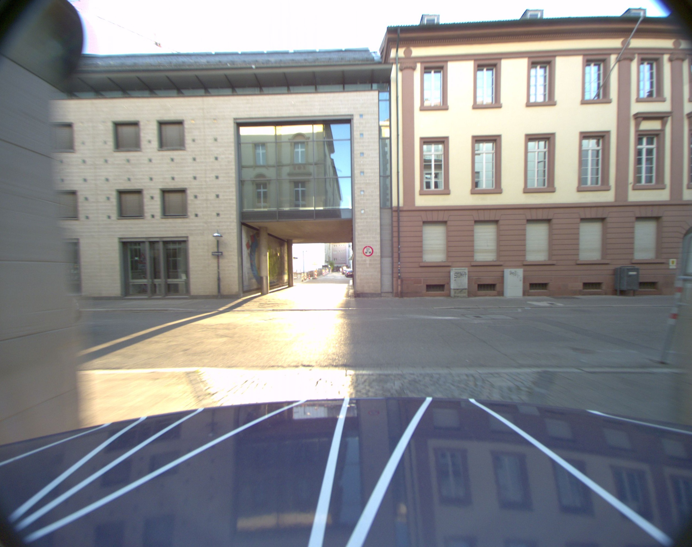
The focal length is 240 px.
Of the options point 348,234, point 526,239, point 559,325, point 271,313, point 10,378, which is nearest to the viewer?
point 10,378

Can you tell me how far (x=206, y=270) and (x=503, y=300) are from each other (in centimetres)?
1564

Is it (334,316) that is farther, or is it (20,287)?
(334,316)

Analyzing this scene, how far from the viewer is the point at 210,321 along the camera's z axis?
29.4 feet

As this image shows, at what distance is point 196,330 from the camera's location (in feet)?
24.7

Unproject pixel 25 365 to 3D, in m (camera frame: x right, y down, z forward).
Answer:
(-1.56, 0.43, 1.18)

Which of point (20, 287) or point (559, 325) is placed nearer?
point (20, 287)

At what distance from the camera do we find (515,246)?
12.7 m

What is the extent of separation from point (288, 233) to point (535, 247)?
14964 mm

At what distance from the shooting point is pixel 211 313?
36.1 ft

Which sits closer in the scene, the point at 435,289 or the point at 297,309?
the point at 297,309

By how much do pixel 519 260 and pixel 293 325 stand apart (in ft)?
39.6

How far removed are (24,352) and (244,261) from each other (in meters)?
13.4

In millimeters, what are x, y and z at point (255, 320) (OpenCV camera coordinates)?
(-3413, 1635, 9043)

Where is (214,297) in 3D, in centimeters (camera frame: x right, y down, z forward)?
(-722, 118, 1322)

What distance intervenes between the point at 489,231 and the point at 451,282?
11.2ft

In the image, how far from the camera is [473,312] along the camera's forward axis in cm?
1030

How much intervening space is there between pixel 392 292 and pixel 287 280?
1265cm

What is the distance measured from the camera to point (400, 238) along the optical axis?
12.8 meters

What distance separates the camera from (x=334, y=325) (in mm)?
7842

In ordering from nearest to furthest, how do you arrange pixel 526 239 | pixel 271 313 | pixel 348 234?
pixel 271 313 → pixel 526 239 → pixel 348 234

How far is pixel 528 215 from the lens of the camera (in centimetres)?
1257

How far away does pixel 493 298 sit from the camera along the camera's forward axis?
1276 cm
